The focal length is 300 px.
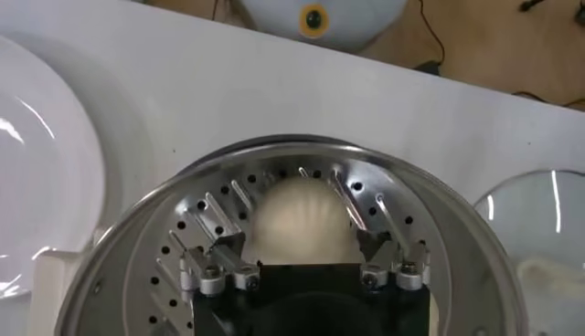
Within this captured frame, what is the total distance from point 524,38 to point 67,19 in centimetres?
137.9

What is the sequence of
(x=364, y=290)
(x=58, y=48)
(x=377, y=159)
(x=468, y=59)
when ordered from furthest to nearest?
(x=468, y=59)
(x=58, y=48)
(x=377, y=159)
(x=364, y=290)

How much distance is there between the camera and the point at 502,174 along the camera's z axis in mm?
406

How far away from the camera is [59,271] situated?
0.626ft

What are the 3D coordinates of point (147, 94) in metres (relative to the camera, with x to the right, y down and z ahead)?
(-0.176, -0.094, 0.359)

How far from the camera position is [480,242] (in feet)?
0.614

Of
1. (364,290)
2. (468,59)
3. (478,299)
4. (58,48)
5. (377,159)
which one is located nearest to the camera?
(364,290)

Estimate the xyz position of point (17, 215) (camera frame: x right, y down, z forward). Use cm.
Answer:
(-34.0, 5.2, 36.6)

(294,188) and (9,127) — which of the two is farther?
(9,127)

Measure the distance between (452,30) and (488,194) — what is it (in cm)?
91.1

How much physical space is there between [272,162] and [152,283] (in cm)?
14.0

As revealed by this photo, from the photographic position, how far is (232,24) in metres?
0.961

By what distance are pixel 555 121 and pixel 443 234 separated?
297mm

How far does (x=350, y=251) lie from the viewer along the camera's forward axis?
0.232 metres

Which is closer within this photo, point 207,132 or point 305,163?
point 305,163

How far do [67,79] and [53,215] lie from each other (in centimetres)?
16.5

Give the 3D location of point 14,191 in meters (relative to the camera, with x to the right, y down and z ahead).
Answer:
(-0.340, 0.022, 0.361)

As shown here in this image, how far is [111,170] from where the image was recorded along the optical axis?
37.1 centimetres

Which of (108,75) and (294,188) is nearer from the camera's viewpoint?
(294,188)

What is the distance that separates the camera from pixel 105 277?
0.686 ft

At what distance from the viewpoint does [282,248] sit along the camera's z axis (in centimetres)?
22.3

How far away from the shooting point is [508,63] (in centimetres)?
110.5

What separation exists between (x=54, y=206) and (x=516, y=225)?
0.612 metres
